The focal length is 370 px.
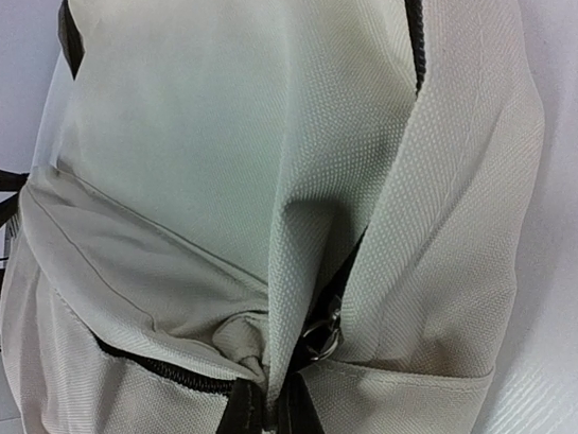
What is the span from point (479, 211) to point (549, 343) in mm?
84

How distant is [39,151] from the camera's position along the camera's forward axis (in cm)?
56.9

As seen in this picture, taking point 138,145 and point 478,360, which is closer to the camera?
point 478,360

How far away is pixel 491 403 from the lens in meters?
0.140

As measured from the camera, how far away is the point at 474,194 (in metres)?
0.101

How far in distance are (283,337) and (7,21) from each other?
28.13 inches

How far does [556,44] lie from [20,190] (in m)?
0.362

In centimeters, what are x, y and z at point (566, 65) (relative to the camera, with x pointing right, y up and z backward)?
(12.5, 6.6, -12.0)

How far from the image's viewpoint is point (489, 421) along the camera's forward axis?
0.140 metres

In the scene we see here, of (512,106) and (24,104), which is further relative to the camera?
(24,104)

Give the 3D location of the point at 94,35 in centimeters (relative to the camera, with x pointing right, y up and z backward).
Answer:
(-13.7, 12.8, -21.1)

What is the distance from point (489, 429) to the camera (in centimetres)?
13.9

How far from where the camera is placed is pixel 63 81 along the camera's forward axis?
505mm

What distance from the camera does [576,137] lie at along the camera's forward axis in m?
0.121

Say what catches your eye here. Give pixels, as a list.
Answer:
- ring (322, 339)

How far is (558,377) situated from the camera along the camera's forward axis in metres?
0.122

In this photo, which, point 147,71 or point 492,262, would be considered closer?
point 492,262
